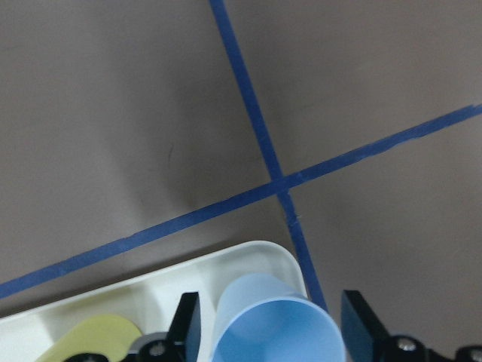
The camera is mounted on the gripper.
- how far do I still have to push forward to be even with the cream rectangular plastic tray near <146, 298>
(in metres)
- 0.095 m more.
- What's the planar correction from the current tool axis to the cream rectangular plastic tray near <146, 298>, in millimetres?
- It's 85 mm left and 40 mm down.
